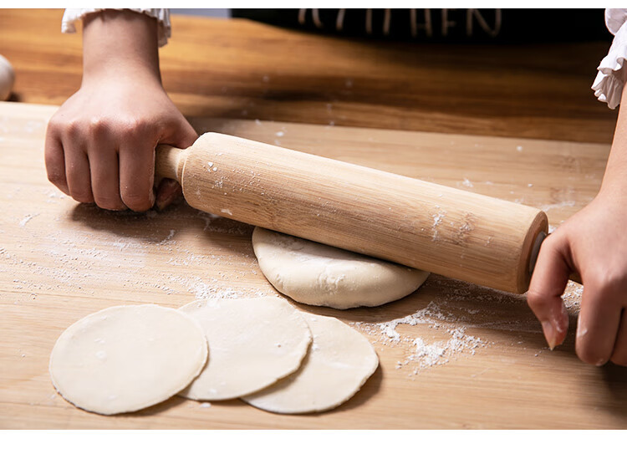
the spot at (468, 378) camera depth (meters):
0.568
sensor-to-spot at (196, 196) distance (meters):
0.652
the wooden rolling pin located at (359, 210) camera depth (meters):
0.610
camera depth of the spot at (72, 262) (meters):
0.643
